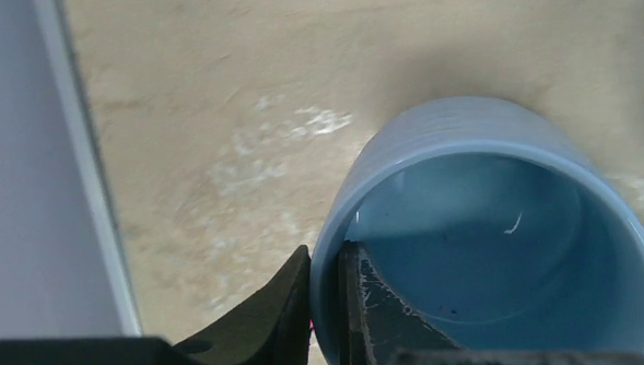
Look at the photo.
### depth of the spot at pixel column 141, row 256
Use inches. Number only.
9.7

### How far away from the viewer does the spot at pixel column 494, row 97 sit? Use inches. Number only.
7.3

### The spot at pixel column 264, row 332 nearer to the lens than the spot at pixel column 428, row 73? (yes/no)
Yes

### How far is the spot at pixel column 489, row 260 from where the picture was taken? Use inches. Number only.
6.7

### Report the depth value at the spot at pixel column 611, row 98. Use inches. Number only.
6.9

